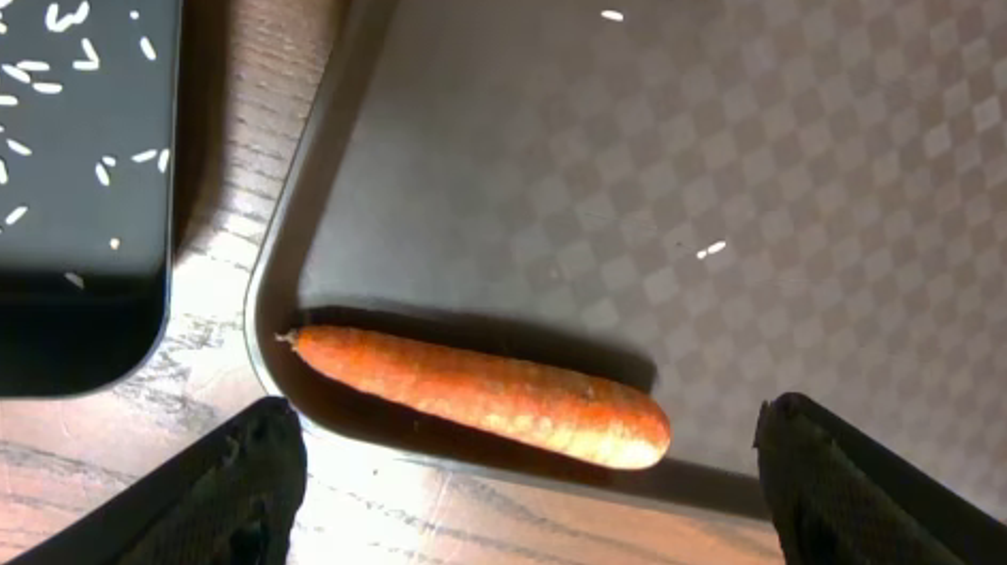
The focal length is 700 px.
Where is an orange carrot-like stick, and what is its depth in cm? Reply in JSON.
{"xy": [560, 410], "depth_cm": 22.5}
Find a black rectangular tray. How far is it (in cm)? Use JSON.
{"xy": [749, 146], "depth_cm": 24.7}
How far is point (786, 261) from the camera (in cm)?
26.3
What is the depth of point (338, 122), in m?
0.208
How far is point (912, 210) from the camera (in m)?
0.273
